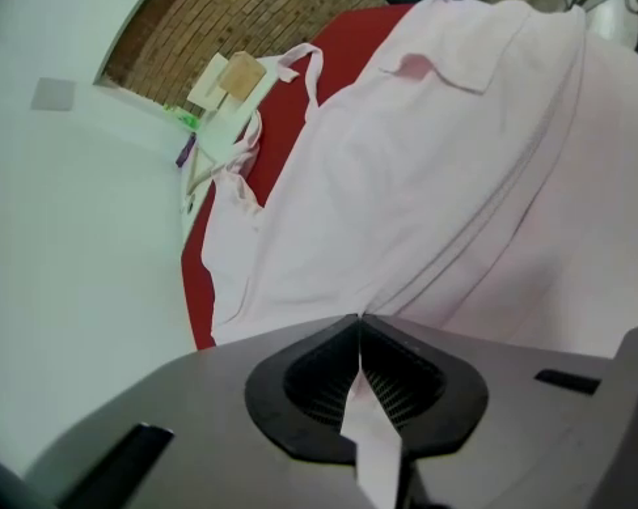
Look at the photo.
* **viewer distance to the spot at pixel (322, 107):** 19.7 centimetres
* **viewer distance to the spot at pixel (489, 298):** 9.7 centimetres
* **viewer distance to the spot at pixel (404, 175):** 13.9 centimetres
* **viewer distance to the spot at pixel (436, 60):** 12.1 centimetres
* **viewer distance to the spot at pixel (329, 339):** 9.0 centimetres
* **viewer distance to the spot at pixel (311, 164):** 20.2 centimetres
